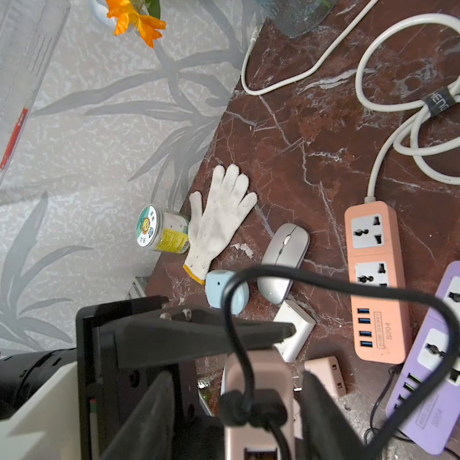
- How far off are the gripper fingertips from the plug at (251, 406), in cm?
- I'd put it at 1.7 cm.
